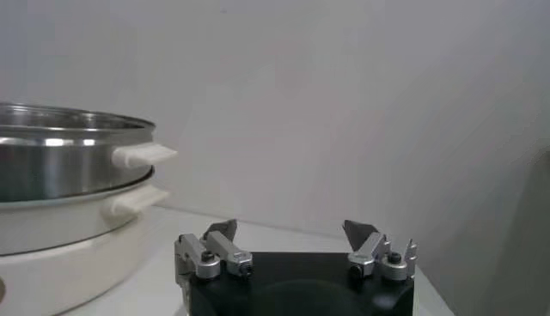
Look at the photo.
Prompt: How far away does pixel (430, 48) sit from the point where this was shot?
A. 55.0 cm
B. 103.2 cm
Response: A

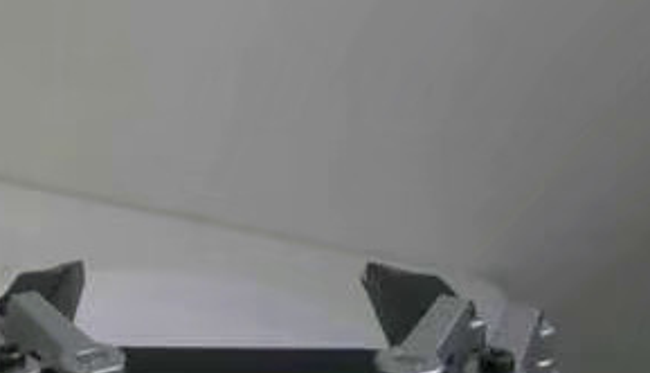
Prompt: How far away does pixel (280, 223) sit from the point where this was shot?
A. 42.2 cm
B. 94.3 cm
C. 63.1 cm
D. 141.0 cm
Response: C

